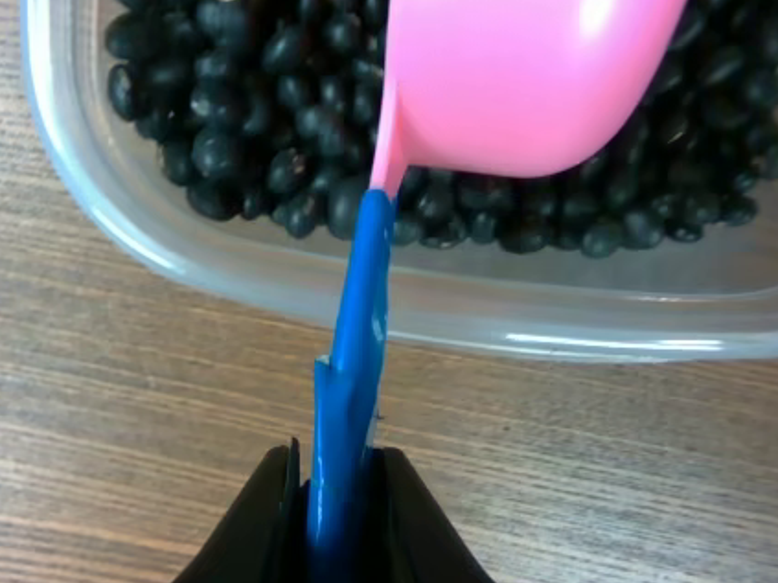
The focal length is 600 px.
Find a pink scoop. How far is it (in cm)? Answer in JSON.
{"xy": [534, 10], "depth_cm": 9.4}
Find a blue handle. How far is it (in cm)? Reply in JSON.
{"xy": [350, 372], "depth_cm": 7.9}
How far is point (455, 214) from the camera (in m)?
0.13
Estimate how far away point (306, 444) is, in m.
0.18
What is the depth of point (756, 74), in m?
0.12
